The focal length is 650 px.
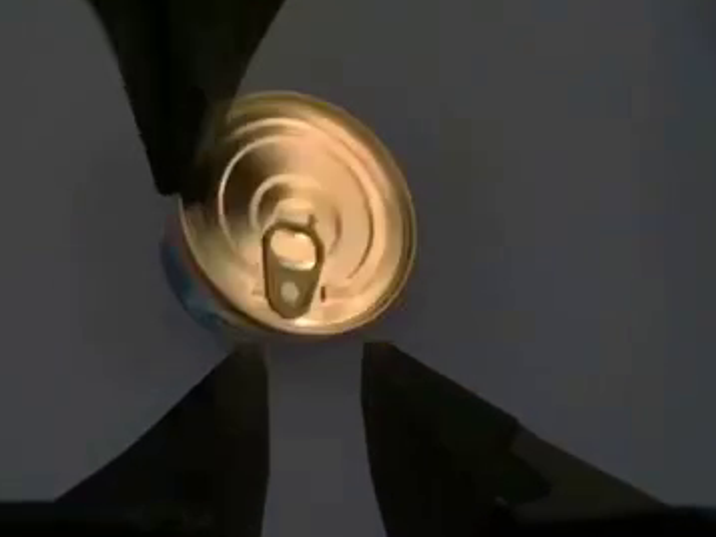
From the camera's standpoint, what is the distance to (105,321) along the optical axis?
26.4cm

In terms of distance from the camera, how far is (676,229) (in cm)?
29.1

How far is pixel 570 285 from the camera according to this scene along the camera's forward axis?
27.9 centimetres

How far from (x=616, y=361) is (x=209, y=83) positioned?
18.8 cm

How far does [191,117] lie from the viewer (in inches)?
7.14

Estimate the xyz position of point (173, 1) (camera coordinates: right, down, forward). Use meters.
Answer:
(-0.048, -0.069, 0.162)

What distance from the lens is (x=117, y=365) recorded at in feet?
0.846

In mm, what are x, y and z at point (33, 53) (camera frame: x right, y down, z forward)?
(-168, -113, 314)

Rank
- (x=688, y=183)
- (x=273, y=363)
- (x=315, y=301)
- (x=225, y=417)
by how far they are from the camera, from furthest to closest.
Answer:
(x=688, y=183) > (x=273, y=363) > (x=315, y=301) > (x=225, y=417)

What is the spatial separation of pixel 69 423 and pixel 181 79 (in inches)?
5.97

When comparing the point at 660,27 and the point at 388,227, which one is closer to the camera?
the point at 388,227

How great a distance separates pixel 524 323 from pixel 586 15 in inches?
6.39

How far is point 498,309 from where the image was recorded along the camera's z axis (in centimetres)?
27.4

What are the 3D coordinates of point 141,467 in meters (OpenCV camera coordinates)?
(-0.021, 0.020, 0.061)

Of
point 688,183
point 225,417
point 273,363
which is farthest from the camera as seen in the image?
point 688,183

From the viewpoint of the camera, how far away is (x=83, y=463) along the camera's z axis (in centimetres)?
24.3

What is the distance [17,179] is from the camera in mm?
287

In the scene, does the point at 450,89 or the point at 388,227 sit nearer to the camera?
the point at 388,227

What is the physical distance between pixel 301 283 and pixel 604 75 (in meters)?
0.196

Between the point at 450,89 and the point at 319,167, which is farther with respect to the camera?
the point at 450,89

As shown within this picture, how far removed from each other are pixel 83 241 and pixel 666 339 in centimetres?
24.3

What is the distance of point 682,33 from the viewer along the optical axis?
1.082 feet

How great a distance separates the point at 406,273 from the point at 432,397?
13.5 centimetres
